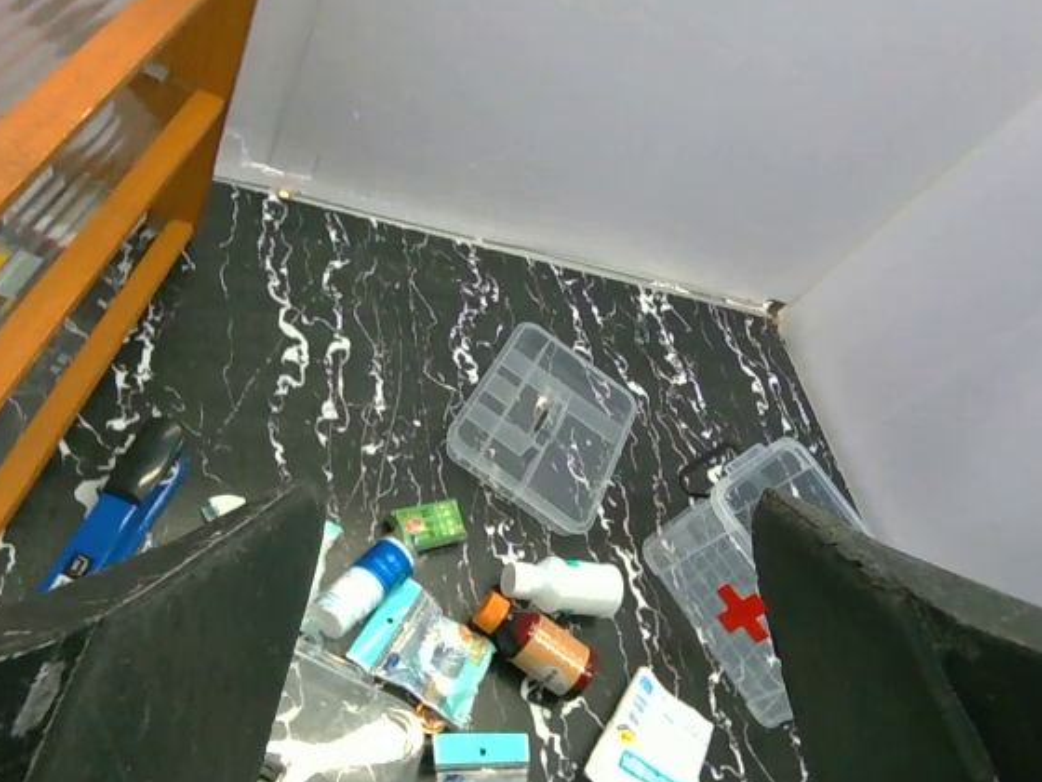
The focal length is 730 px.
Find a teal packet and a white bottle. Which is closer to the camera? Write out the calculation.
Teal packet: at (419, 650), depth ≈ 53.1 cm
White bottle: at (561, 585), depth ≈ 59.3 cm
Compare the depths: 53.1 < 59.3
Answer: teal packet
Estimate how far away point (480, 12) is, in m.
0.66
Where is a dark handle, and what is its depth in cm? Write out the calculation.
Position in the image: (155, 449)
Opposite edges: (121, 495), (174, 423)
Span in the image = √((174 - 121)² + (495 - 423)²) = 89 px
Physical span ≈ 5.7 cm
Distance from the camera = focal length × physical span / span in the image = 730 × 5.7 / 89 = 46.8 cm
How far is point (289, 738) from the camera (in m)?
0.47
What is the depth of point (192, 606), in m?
0.10
